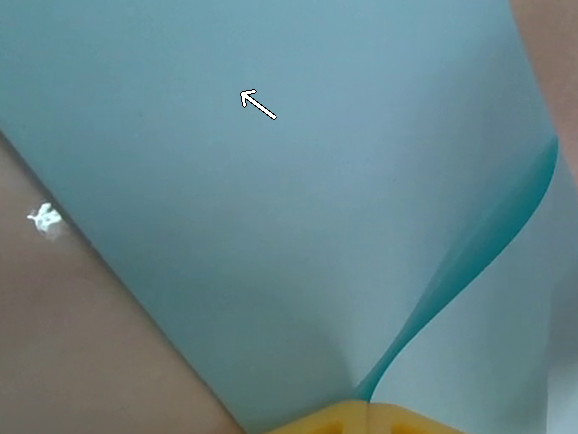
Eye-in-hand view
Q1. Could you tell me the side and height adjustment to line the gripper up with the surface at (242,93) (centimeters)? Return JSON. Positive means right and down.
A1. {"right_cm": -1.8, "down_cm": -5.4}

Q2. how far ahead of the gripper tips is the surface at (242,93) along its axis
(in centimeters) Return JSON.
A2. {"answer_cm": 1.2}

